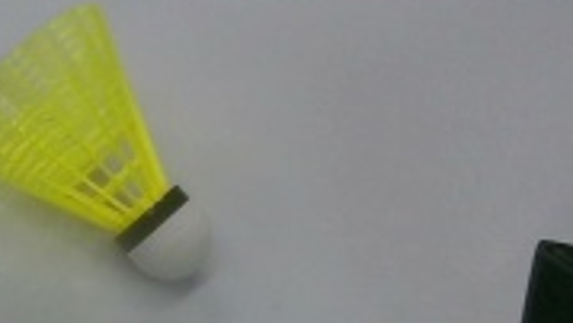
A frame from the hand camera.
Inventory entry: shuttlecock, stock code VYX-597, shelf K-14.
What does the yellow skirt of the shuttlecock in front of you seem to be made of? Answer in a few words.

Plastic

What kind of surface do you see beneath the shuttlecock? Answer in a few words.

A plain, pale grey surface

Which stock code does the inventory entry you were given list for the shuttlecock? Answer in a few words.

VYX-597

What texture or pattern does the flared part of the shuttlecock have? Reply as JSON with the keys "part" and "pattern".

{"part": "flared skirt", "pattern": "open grid of ribs"}

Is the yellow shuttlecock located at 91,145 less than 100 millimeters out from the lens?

no

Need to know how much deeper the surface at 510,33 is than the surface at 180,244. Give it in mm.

about 185 millimeters

